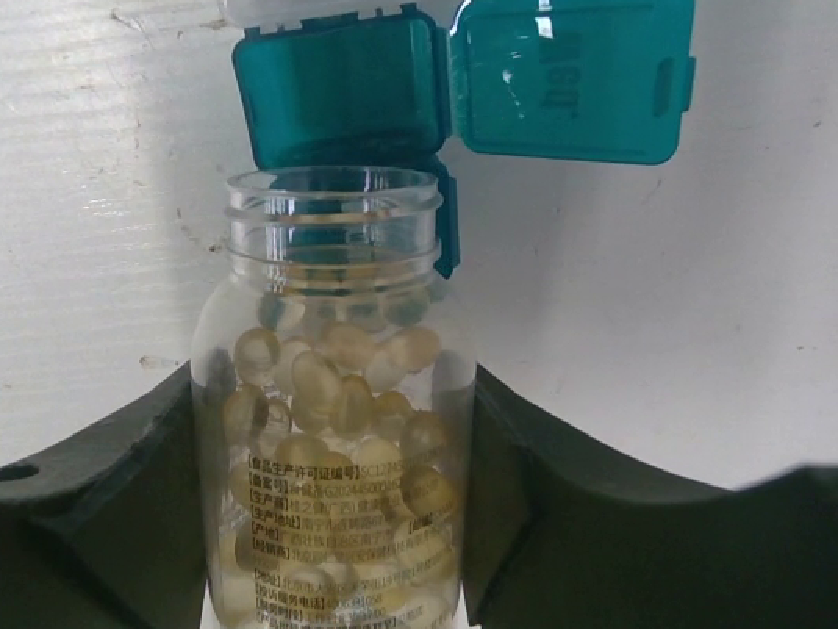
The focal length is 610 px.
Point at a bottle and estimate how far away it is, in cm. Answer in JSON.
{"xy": [333, 365], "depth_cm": 9.2}
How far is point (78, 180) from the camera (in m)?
0.15
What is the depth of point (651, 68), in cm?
9.3
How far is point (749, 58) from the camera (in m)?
0.13
